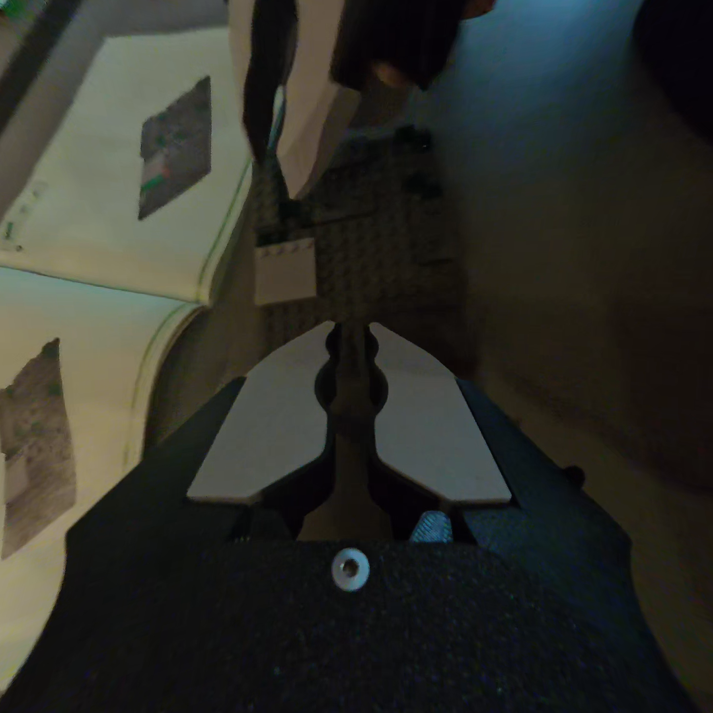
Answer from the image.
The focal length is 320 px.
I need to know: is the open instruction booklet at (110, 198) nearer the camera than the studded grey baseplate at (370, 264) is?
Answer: no
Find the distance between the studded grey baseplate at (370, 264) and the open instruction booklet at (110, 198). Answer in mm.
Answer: It comes to 182 millimetres.
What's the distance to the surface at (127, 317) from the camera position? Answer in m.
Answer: The surface at (127, 317) sits about 0.165 metres away.
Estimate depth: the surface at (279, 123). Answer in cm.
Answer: 18.8 centimetres or so.
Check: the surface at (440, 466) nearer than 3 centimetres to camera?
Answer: no
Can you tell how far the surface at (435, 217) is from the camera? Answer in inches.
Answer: About 6.0 inches from the camera.
